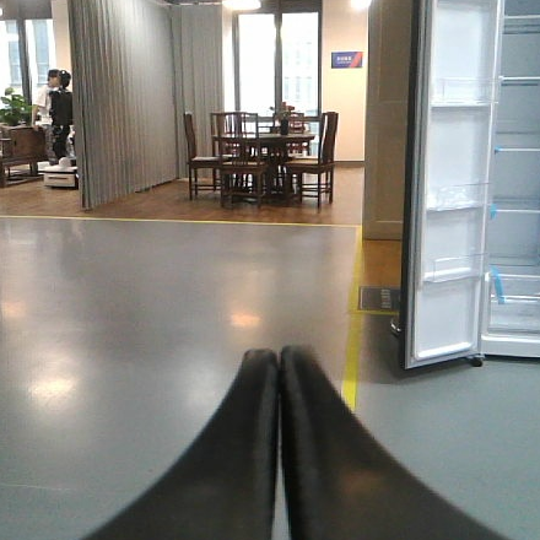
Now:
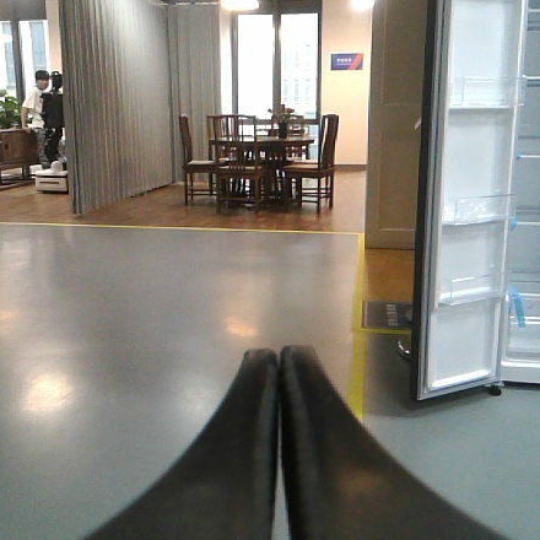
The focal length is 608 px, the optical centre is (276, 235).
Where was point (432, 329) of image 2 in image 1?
[418, 305]
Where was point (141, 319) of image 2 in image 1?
[152, 303]
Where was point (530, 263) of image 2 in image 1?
[511, 248]
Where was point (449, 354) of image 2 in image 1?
[434, 327]
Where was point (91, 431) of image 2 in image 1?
[111, 396]
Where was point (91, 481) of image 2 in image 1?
[114, 436]
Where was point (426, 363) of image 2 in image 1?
[412, 336]
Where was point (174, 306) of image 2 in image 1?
[182, 291]
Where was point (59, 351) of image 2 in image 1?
[78, 330]
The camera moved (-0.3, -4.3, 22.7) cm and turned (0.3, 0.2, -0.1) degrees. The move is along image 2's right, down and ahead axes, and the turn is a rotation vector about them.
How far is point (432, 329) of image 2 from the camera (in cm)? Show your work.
Same point in image 1: (418, 305)
Lens distortion: small
Corrected for the turn = (418, 305) rotated by (-0.3, -0.2, 0.1) degrees = (416, 308)
Shift in y = 308 - 329 = -21 px
Pixels from centre = 308 - 235 = 73 px
Depth = (focal length * move down - pixels from centre * move ahead) / shift = (608 * (-4.3) - 73 * 22.7) / (-21) = (-2614.4 - 1657.1) / (-21) = -4271.5 / (-21) = 203.4 cm
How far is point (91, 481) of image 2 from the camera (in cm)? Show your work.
Same point in image 1: (114, 436)
Lens distortion: small
Corrected for the turn = (114, 436) rotated by (-0.3, -0.2, 0.1) degrees = (111, 439)
Shift in y = 439 - 481 = -42 px
Pixels from centre = 439 - 235 = 204 px
Depth = (focal length * move down - pixels from centre * move ahead) / shift = (608 * (-4.3) - 204 * 22.7) / (-42) = (-2614.4 - 4630.8) / (-42) = -7245.2 / (-42) = 172.5 cm
